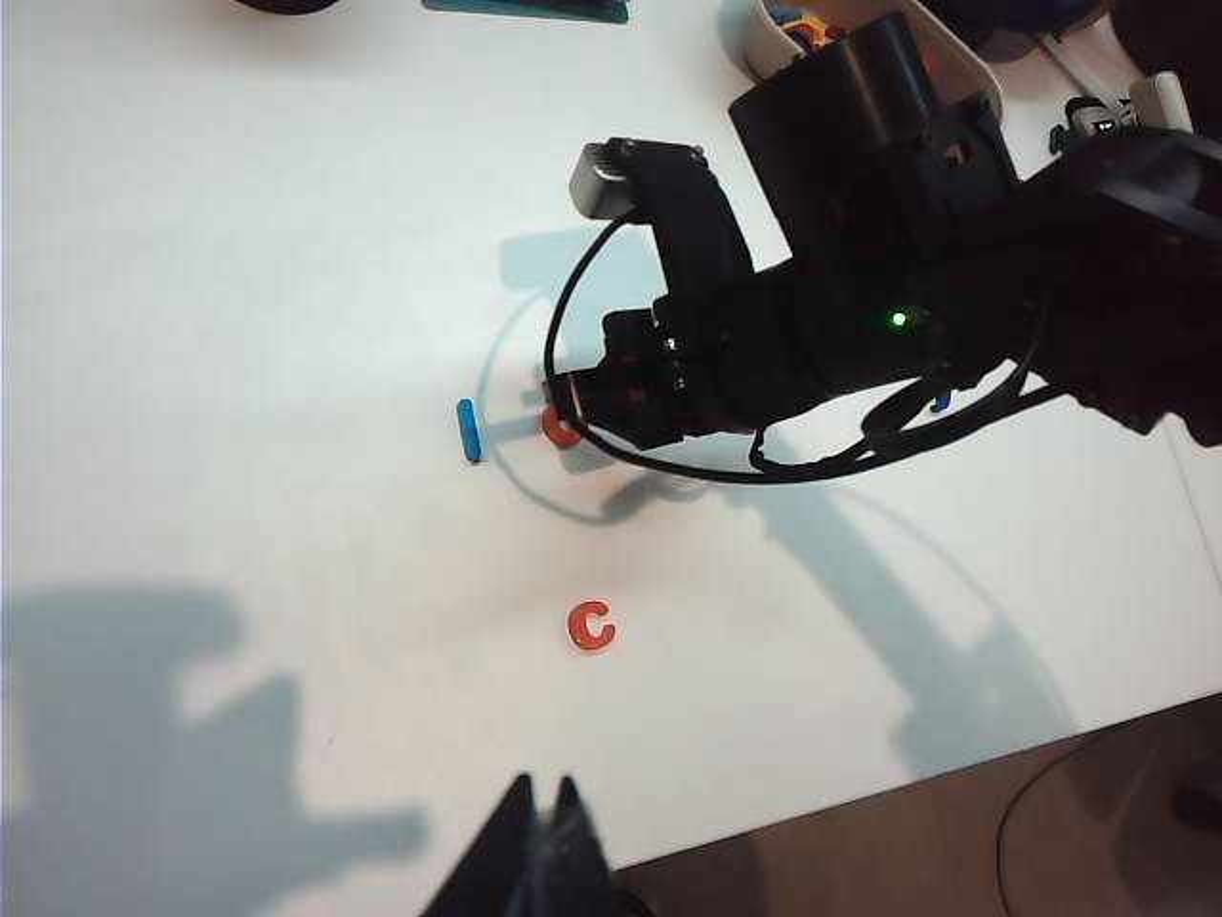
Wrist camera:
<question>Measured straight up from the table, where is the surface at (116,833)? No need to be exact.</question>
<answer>0in</answer>
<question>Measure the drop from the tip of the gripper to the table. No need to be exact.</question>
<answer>13in</answer>
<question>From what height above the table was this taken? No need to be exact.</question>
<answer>17in</answer>
